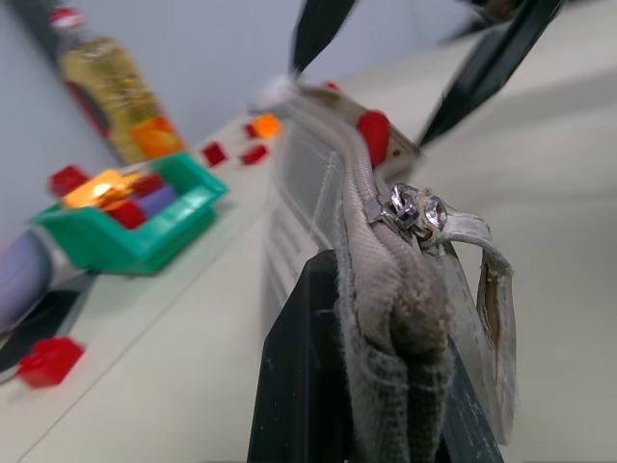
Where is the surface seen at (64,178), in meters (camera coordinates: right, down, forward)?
(-0.250, -0.056, 0.388)

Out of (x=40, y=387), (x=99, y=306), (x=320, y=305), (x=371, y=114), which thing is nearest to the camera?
(x=320, y=305)

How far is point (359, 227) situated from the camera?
0.074 meters

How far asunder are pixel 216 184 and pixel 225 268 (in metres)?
0.105

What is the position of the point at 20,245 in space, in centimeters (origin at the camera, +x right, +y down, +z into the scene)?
(-26.9, 1.1, 35.3)

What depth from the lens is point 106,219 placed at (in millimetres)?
317

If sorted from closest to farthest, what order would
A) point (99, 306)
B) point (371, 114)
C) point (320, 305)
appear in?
point (320, 305) < point (371, 114) < point (99, 306)

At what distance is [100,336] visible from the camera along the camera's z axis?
0.304 metres

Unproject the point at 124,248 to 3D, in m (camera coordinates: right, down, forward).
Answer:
(-0.153, 0.013, 0.318)

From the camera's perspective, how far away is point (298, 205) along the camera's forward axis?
0.143m

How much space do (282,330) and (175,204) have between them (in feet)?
1.028

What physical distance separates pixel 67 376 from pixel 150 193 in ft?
0.609

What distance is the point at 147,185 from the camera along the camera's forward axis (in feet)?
1.282

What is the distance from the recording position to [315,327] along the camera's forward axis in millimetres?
64

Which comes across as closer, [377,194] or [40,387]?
[377,194]

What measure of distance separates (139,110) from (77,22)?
12.9 cm

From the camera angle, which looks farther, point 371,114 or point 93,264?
point 93,264

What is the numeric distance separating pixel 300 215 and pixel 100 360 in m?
0.226

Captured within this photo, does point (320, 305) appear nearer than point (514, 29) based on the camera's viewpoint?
Yes

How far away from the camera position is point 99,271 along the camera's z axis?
395mm

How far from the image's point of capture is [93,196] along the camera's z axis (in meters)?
0.389

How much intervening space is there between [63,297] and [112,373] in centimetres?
16.4

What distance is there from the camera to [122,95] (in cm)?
52.8
